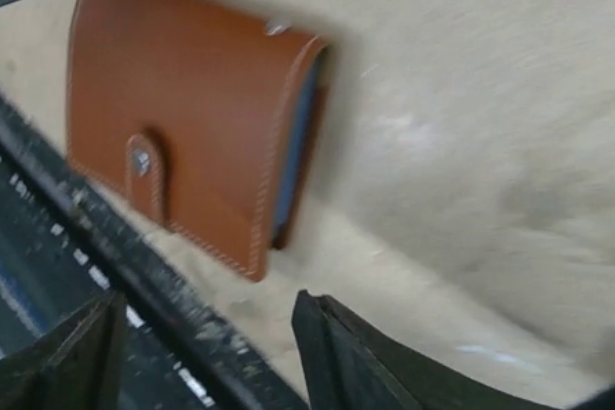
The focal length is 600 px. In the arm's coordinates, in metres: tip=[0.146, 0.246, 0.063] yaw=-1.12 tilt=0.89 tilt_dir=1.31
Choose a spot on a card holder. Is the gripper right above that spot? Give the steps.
Card holder: pixel (196, 93)
Where the gripper would land: (332, 221)
Gap right in the picture ≈ -0.039 m
Gap up in the picture ≈ 0.038 m
Picture right, in the arm's axes = (cos(yaw), sin(yaw)) = (cos(-1.12), sin(-1.12)) = (0.436, -0.900)
Picture up, in the arm's axes = (-sin(yaw), cos(yaw)) = (0.900, 0.436)
Move = gap right × picture right + gap up × picture up = -0.039 × (0.436, -0.900) + 0.038 × (0.900, 0.436) = (0.017, 0.052) m
Goal = tip + move = (0.146, 0.246) + (0.017, 0.052) = (0.163, 0.298) m
Length of the move = √(0.017² + 0.052²) = 0.055 m
Lined up (within 0.02 m)? 0.055 ≥ 0.02, so no
